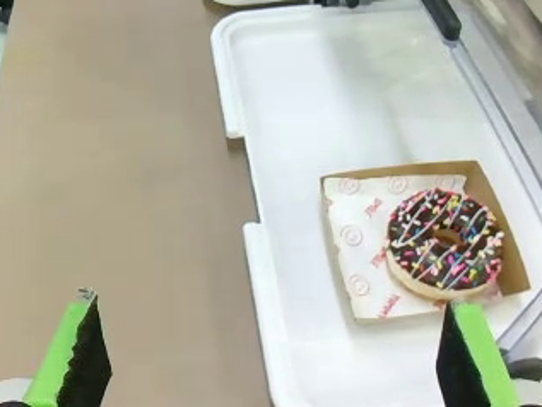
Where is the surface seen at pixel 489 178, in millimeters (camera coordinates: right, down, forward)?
(198, -21, 541)

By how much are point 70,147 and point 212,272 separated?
0.197m

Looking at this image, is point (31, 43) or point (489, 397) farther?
point (31, 43)

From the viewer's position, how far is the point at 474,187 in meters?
0.507

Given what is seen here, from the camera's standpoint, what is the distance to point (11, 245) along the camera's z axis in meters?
0.505

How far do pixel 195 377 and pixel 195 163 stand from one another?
203mm

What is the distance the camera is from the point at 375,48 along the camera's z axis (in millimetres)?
640

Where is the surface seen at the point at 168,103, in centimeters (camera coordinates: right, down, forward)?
(-10.1, -9.9, 60.7)

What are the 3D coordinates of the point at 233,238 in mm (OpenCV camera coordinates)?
(-31, 29, 512)

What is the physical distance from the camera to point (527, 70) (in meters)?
0.359

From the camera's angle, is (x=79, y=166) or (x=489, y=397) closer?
(x=489, y=397)

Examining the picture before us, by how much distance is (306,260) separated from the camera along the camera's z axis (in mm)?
487

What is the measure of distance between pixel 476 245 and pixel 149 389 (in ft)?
0.867

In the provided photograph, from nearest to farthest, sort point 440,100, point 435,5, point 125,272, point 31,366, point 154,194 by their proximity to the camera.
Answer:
point 435,5 < point 31,366 < point 125,272 < point 154,194 < point 440,100

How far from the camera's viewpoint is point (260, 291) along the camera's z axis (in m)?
0.455

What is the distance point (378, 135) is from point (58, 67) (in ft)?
1.145

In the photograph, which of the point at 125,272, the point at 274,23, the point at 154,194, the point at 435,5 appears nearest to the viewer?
the point at 435,5

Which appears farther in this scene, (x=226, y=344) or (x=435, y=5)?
(x=226, y=344)

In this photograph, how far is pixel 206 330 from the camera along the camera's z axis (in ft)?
1.511

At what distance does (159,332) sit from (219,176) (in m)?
0.156

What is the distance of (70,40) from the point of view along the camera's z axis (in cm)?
67.0

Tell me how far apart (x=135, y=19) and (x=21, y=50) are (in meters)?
0.139

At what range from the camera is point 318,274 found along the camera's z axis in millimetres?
479
